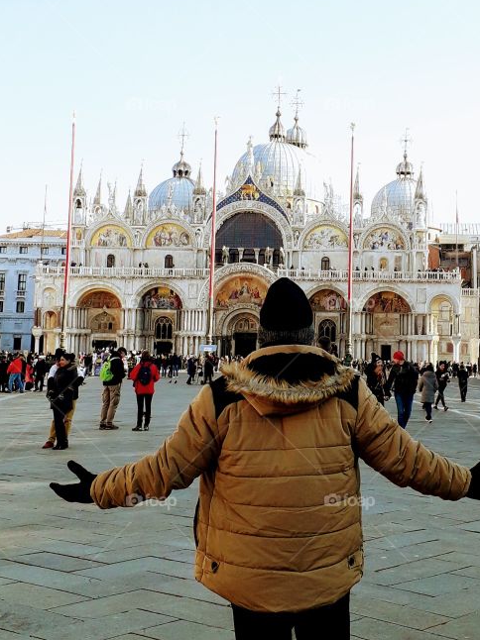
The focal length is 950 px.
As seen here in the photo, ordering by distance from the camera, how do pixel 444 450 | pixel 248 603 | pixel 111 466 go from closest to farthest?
pixel 248 603 → pixel 111 466 → pixel 444 450

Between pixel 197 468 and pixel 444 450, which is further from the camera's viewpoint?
pixel 444 450

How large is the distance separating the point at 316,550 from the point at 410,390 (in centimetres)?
1333

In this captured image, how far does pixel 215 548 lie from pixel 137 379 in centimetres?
1250

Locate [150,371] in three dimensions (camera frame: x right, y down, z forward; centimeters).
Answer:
(-139, 79, 1523)

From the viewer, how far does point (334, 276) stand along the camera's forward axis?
61.9m

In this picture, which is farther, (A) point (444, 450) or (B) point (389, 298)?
(B) point (389, 298)

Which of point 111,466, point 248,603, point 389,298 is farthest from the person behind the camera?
point 389,298

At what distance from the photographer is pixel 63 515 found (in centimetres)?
788

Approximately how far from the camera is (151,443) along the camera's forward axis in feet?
43.0

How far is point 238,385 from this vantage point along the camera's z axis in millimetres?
2739

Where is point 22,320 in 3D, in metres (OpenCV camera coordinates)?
(-17.97, -0.07, 81.32)

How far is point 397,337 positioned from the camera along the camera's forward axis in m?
61.5

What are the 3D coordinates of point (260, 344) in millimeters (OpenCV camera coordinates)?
(62, 71, 2852)

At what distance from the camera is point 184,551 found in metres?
6.55

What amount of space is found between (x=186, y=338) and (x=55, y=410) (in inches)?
1909

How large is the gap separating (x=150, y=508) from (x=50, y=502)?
0.86 meters

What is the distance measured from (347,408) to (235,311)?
60190 mm

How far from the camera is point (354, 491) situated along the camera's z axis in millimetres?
2852

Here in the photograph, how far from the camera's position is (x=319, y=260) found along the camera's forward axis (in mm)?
63378

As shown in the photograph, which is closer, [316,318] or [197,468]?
[197,468]

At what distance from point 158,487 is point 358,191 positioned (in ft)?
229

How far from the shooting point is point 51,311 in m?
65.1
